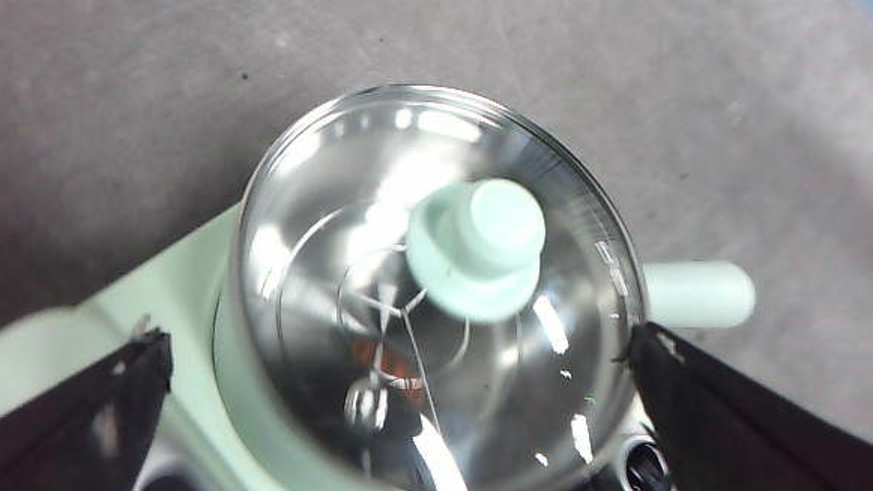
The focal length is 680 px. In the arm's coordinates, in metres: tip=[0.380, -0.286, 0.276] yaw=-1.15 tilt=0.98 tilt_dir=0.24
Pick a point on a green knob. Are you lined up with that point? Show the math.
Green knob: at (481, 248)
Where the gripper would land, going straight down: (318, 471)
Error right in the image ≈ 0.040 m
Error up in the image ≈ 0.058 m
Image right, in the arm's axes = (cos(yaw), sin(yaw)) = (cos(-1.15), sin(-1.15)) = (0.408, -0.913)
Image up, in the arm's axes = (-sin(yaw), cos(yaw)) = (0.913, 0.408)
Move = error right * image right + error up * image up = 0.040 * (0.408, -0.913) + 0.058 * (0.913, 0.408) = (0.069, -0.013) m
New position = tip + move = (0.380, -0.286) + (0.069, -0.013) = (0.449, -0.299) m
Length of the move = sqrt(0.069^2 + (-0.013)^2) = 0.070 m
Lined up (within 0.02 m)? 0.070 >= 0.02, so no
